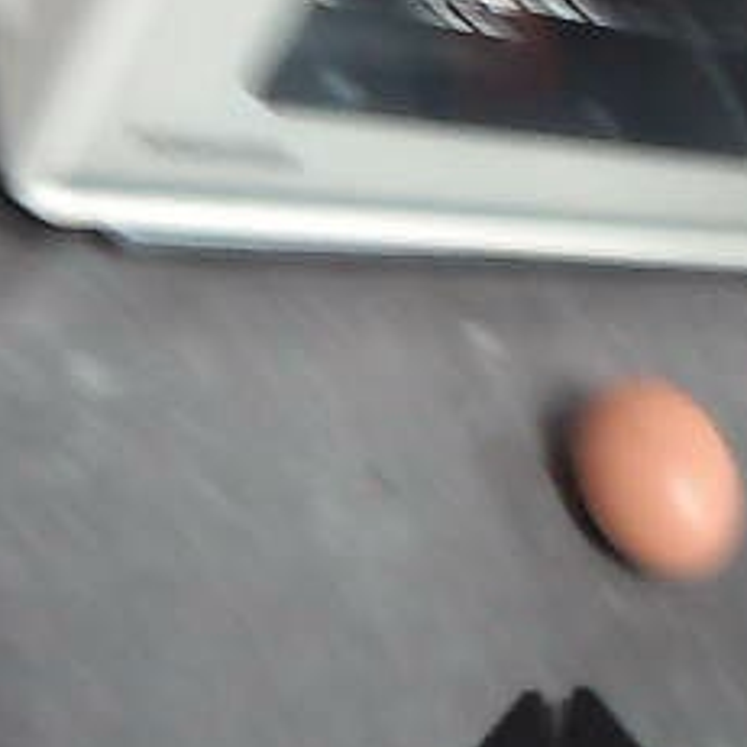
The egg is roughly 5 cm across.
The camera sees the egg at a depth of 41 cm.
